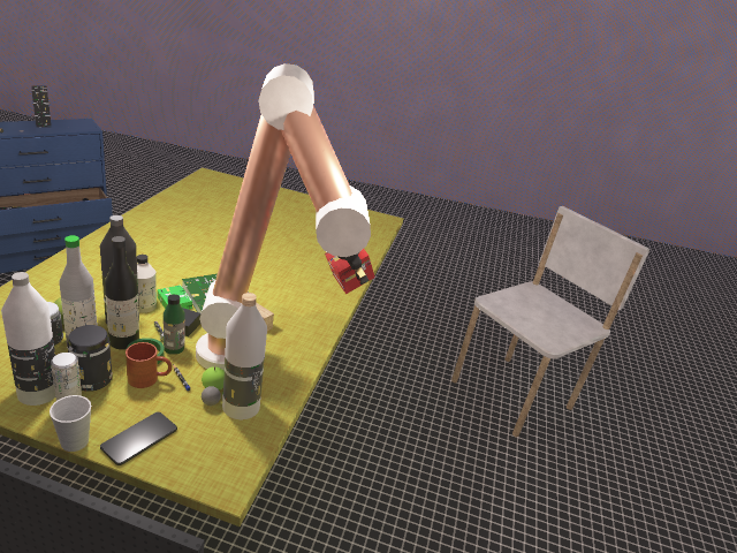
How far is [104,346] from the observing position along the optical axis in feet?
4.192

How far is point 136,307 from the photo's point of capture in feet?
4.673

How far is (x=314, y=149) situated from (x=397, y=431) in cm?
159.1

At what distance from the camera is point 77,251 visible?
1312mm

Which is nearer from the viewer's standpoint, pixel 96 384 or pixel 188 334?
pixel 96 384

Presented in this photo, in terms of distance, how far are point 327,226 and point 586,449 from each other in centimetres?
193.5

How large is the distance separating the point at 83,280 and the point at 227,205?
1.005 metres

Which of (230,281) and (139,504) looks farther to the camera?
(139,504)

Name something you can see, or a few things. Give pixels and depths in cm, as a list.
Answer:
- bottle [76,289]: 133.1 cm
- cup [73,430]: 112.2 cm
- can [66,375]: 118.8 cm

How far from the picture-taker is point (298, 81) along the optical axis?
110.8 cm

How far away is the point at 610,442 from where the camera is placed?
8.547 feet

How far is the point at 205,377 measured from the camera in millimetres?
1355

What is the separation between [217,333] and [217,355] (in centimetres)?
8.1

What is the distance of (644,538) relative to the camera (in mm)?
2189

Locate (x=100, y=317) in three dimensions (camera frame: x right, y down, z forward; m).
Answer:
(-0.737, 0.112, 1.549)

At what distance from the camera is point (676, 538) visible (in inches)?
87.27

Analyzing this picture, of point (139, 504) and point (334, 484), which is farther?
point (334, 484)

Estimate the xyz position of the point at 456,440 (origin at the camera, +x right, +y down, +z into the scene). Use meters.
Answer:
(0.364, 0.684, 2.446)
